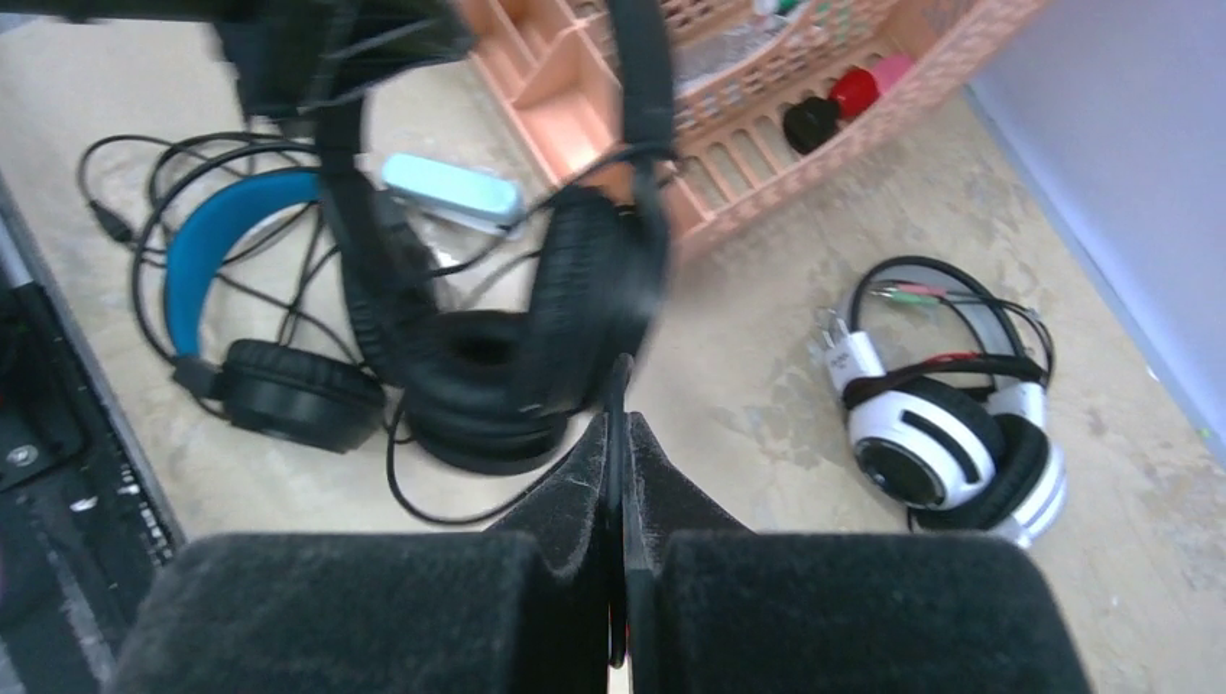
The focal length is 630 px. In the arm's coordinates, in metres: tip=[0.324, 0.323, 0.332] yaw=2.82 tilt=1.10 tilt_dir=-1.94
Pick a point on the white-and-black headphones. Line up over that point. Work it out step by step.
White-and-black headphones: pixel (956, 451)
Spot straight below the gripper: (582, 464)
Offset right in the image ≈ 0.231 m
Offset up in the image ≈ 0.003 m
Image right, in the arm's axes = (cos(yaw), sin(yaw)) = (cos(2.82), sin(2.82)) = (-0.949, 0.316)
Image up, in the arm's axes = (-sin(yaw), cos(yaw)) = (-0.316, -0.949)
Move = offset right * image right + offset up * image up = 0.231 * (-0.949, 0.316) + 0.003 * (-0.316, -0.949) = (-0.220, 0.070) m
New position = tip + move = (0.324, 0.323) + (-0.220, 0.070) = (0.104, 0.393) m
Length of the move = sqrt((-0.220)^2 + 0.070^2) = 0.231 m
Lined up already (within 0.02 m)? 0.231 >= 0.02, so no
